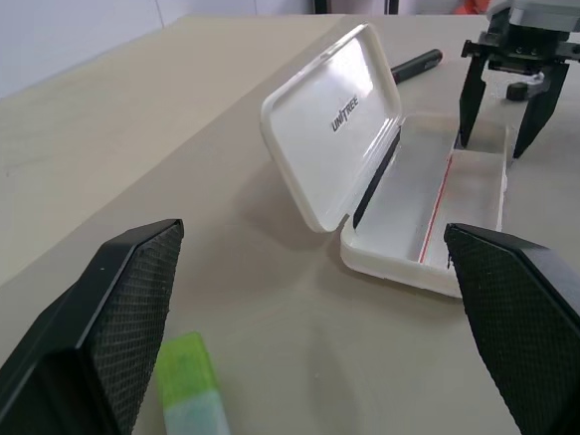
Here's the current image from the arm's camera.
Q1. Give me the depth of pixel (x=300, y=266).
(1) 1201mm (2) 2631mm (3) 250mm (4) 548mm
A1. 3

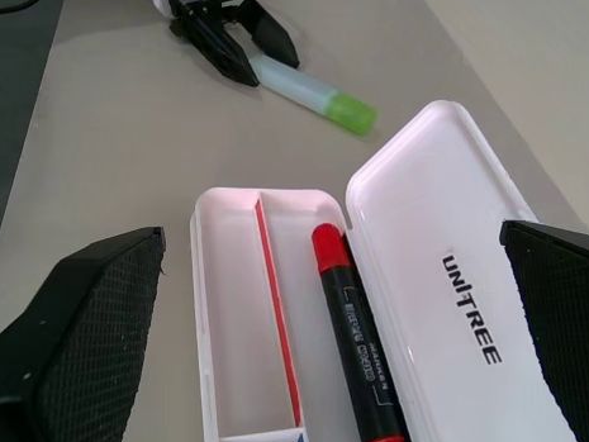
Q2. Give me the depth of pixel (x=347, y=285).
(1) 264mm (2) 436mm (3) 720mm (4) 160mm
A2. 1

